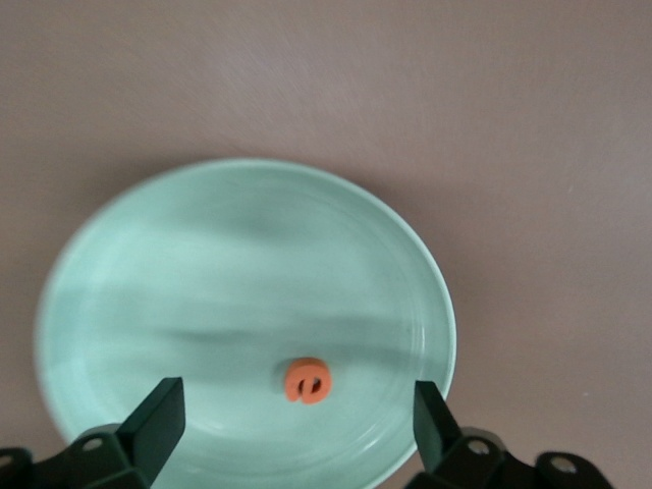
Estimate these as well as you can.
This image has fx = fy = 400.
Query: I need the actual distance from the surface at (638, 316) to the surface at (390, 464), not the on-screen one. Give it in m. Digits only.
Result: 0.170
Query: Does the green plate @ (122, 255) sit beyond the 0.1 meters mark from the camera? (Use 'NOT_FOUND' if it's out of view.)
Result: yes
